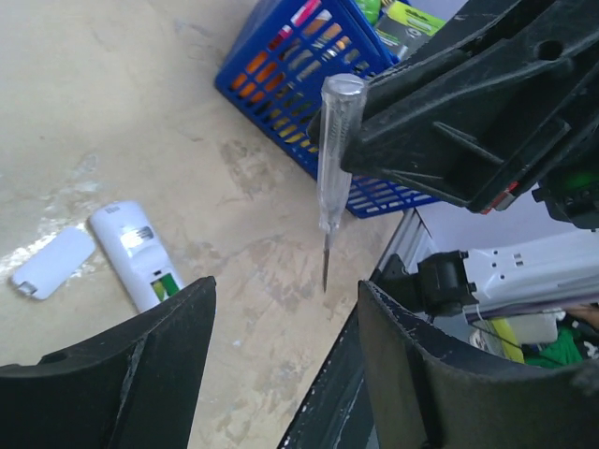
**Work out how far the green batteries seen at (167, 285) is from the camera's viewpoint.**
31.6 centimeters

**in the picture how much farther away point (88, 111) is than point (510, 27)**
19.9 centimeters

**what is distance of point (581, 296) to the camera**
68.9 centimeters

